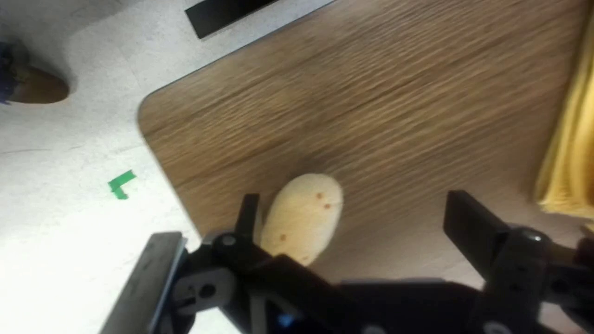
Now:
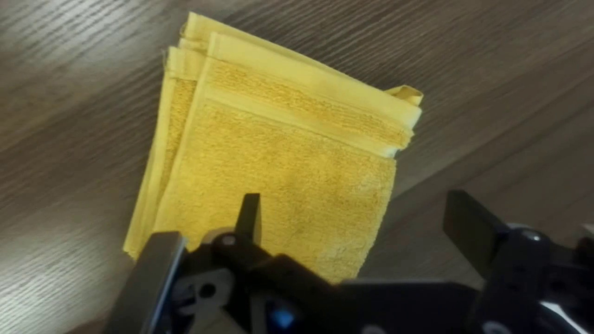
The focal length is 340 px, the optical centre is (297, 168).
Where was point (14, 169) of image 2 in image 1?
[434, 177]
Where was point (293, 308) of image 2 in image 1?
on the gripper
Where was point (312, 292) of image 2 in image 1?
on the gripper
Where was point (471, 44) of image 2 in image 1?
out of view
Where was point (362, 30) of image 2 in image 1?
out of view
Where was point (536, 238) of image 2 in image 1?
on the gripper
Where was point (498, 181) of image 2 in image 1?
out of view
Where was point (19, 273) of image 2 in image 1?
hidden
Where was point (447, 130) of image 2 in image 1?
out of view
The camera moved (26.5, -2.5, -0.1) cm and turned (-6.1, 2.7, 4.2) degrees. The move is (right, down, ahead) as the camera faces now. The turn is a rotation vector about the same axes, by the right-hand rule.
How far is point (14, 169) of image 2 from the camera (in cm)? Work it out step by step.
Same point in image 1: (434, 177)
Lens distortion: small
With the camera's turn undone = (434, 177) rotated by (6.1, -2.7, -4.2) degrees = (415, 132)
Parallax in x = 415 - 14 = 401 px
Pixels from centre = 415 - 297 = 118 px
Depth = (focal length * move right - pixels from centre * move ahead) / parallax = (340 * 26.5 - 118 * (-0.1)) / 401 = (9010 - (-11.8)) / 401 = 9021.8 / 401 = 22.5 cm
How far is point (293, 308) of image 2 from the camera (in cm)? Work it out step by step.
Same point in image 1: it moves with the camera, so can't triangulate
Depth by eye ~ 8.3 cm
